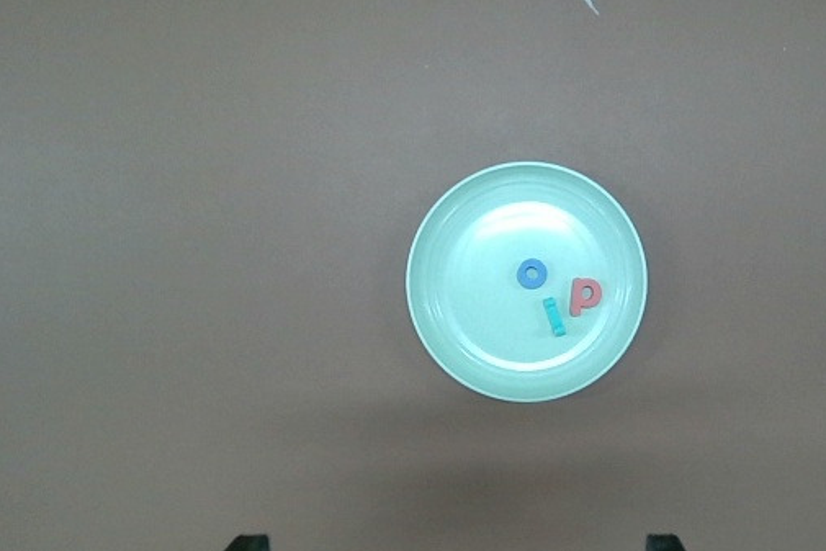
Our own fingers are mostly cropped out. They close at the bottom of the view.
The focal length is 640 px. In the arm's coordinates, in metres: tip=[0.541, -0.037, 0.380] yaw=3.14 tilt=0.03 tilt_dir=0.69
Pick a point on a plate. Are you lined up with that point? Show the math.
Plate: at (525, 277)
Spot straight below the gripper: (500, 332)
Gap right in the picture ~ 0.022 m
Gap up in the picture ~ 0.047 m
Picture right, in the arm's axes = (cos(yaw), sin(yaw)) = (cos(3.14), sin(3.14)) = (-1.000, 0.002)
Picture up, in the arm's axes = (-sin(yaw), cos(yaw)) = (-0.002, -1.000)
Move = gap right * picture right + gap up * picture up = 0.022 * (-1.000, 0.002) + 0.047 * (-0.002, -1.000) = (-0.022, -0.047) m
Goal = tip + move = (0.541, -0.037) + (-0.022, -0.047) = (0.519, -0.084) m
Length of the move = sqrt((-0.022)**2 + (-0.047)**2) = 0.052 m
Lined up (within 0.02 m)? 0.052 >= 0.02, so no
